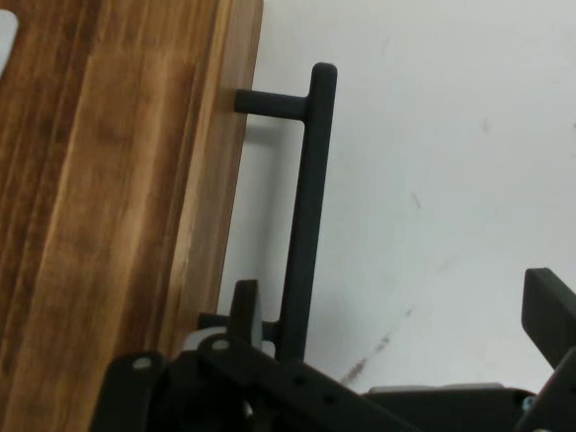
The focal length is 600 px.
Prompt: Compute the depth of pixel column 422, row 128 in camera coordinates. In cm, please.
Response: From where the picture was taken, pixel column 422, row 128 is about 37.6 cm away.

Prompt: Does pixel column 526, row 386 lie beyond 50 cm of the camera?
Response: no

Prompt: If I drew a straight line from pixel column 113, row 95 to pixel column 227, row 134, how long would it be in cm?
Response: The real-world distance between pixel column 113, row 95 and pixel column 227, row 134 is approximately 7.0 cm.

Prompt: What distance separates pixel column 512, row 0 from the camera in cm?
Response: The z-distance from the camera to pixel column 512, row 0 is 39.9 cm.

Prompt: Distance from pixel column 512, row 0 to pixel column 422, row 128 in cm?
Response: Measured point to point, pixel column 422, row 128 and pixel column 512, row 0 are 11.0 cm apart.

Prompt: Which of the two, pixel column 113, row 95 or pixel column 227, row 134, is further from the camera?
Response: Of pixel column 113, row 95 and pixel column 227, row 134, the one sitting further away is pixel column 227, row 134.

